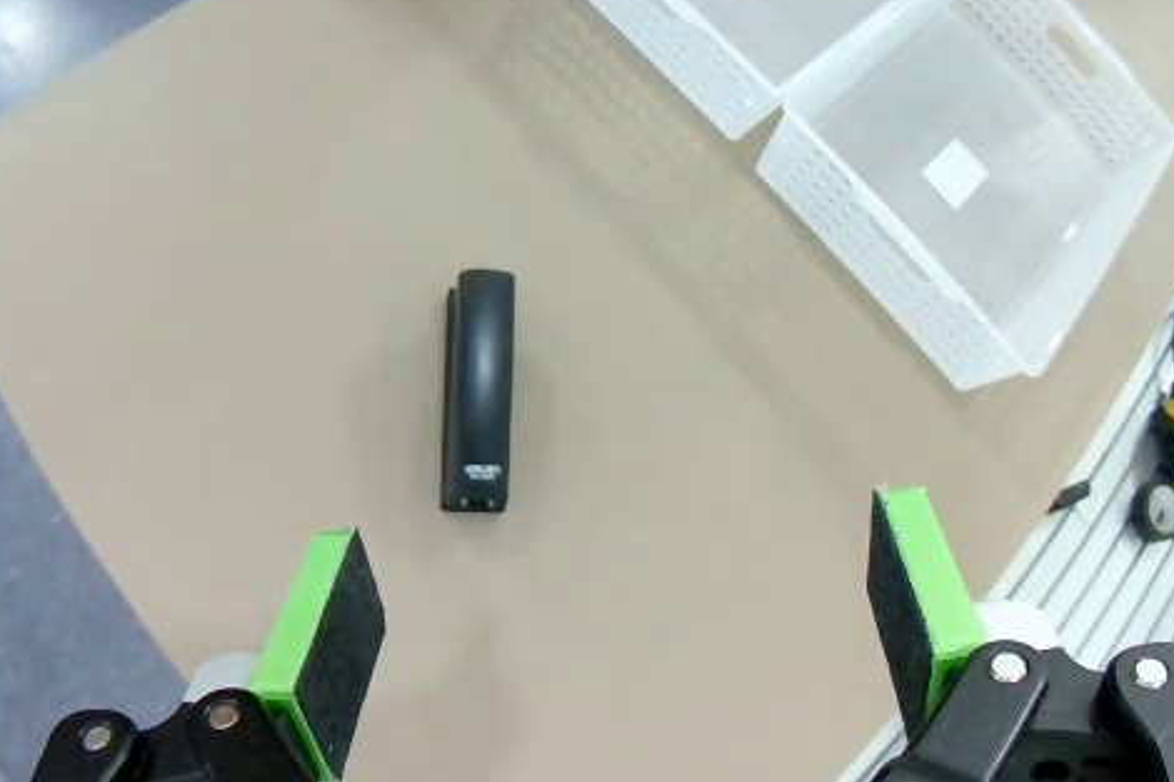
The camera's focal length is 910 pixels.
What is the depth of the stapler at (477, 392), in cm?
43.6
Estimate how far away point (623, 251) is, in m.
0.520
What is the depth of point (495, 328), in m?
0.428
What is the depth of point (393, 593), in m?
0.425
